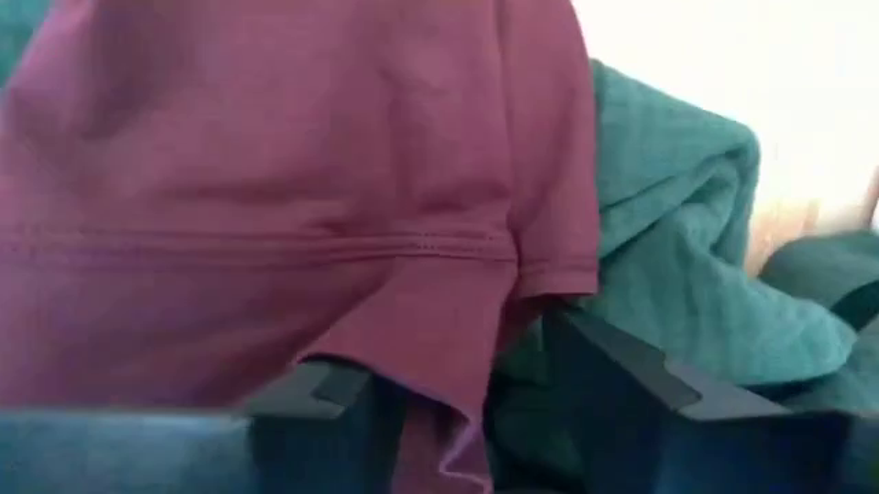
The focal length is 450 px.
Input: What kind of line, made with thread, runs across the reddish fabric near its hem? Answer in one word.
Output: Stitching
Input: Is the tool tip left of the maroon cloth @ (275, 179)? Yes or no?
Output: no
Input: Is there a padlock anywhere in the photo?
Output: No, there is no padlock in view.
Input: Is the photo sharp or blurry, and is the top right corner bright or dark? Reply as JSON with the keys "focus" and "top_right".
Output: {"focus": "blurry", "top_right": "bright"}
